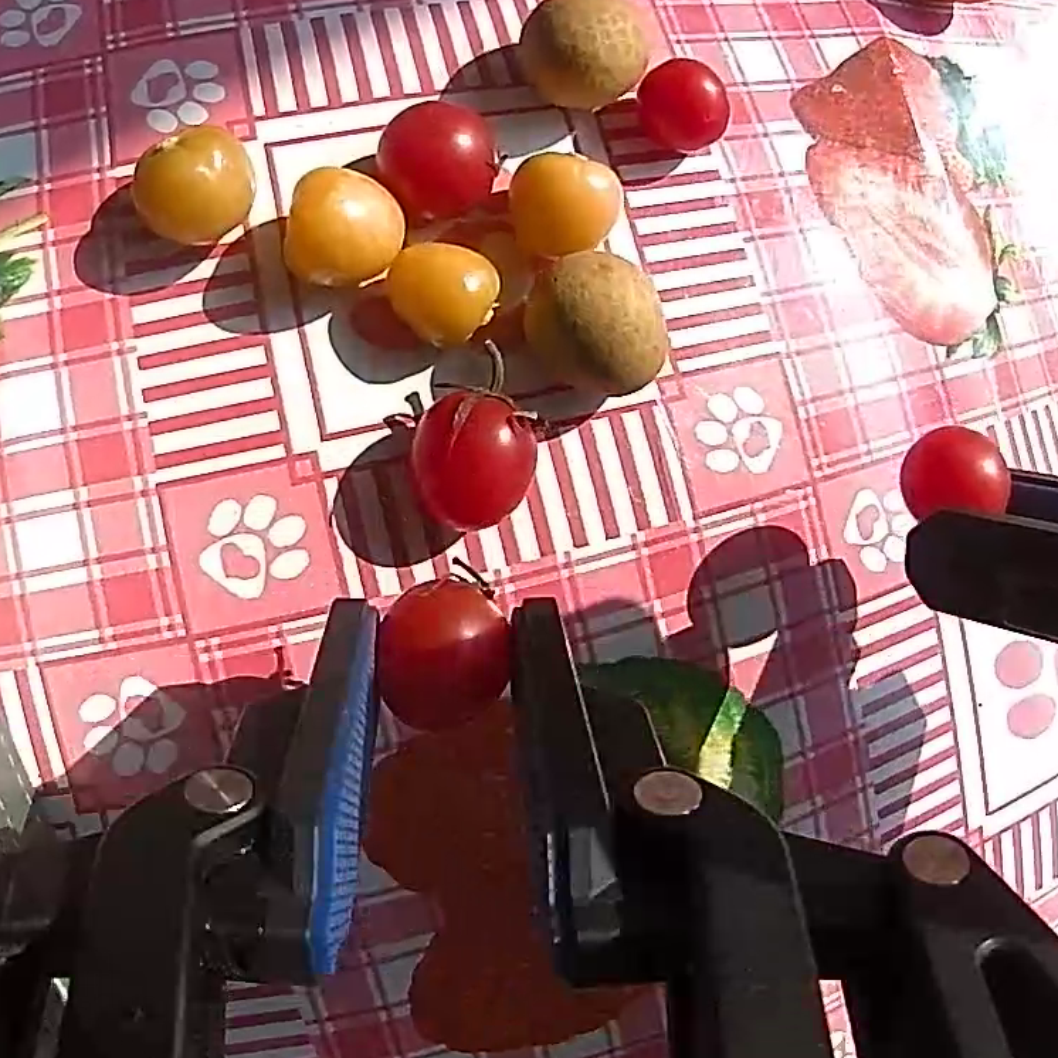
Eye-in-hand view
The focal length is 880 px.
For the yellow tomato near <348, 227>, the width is 21 millimeters.
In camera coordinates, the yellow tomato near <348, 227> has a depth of 150 millimeters.
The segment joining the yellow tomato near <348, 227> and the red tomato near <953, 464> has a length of 116 millimeters.
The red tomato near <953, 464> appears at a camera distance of 138 millimeters.
